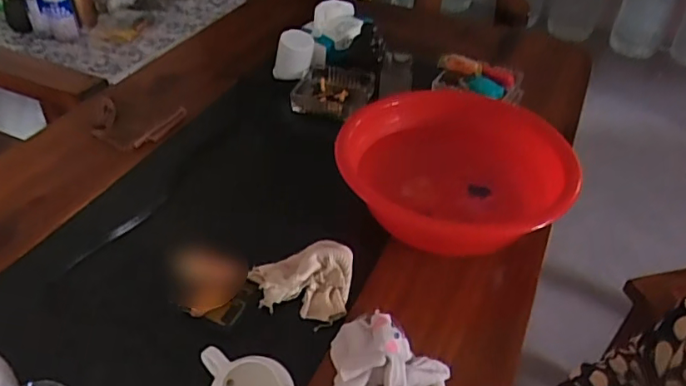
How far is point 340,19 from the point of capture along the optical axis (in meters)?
1.11

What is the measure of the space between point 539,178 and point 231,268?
41.5 centimetres

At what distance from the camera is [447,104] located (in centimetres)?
83.0

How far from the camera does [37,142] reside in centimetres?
81.2

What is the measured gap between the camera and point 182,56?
1.09m

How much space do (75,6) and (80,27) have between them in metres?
0.05

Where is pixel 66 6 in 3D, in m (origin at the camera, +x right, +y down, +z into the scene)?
(-0.685, -0.462, 1.386)

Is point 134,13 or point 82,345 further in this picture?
point 134,13

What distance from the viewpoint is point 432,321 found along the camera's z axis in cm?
63.1

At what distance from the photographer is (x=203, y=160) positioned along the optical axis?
85.0cm

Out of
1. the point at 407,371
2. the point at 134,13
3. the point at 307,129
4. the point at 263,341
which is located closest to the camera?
the point at 407,371

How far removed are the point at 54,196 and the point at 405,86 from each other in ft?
1.99

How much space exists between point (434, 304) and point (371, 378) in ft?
0.47

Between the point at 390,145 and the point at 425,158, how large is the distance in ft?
0.17

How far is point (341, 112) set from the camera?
92.3cm

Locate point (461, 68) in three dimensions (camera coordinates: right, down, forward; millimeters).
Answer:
(195, -204, 920)

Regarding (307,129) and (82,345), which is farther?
(307,129)

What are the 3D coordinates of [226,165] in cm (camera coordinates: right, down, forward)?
(-18.3, -4.2, 87.9)

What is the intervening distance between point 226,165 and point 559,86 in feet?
2.01

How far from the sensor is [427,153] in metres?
0.79

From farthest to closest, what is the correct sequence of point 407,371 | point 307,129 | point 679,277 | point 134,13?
point 134,13, point 679,277, point 307,129, point 407,371

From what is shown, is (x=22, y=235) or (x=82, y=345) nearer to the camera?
(x=82, y=345)

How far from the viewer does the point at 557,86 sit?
3.326 feet
